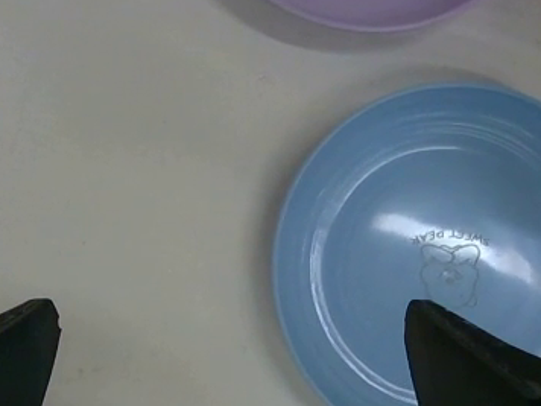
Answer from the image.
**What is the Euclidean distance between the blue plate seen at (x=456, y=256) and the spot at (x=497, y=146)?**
0.065 metres

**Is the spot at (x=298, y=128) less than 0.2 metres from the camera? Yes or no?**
No

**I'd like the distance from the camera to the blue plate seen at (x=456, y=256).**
0.335 metres

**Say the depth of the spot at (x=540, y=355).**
0.327 metres

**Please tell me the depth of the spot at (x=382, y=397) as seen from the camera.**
0.316 metres

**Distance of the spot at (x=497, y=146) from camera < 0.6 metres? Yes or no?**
Yes

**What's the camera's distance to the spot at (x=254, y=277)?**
0.330 metres

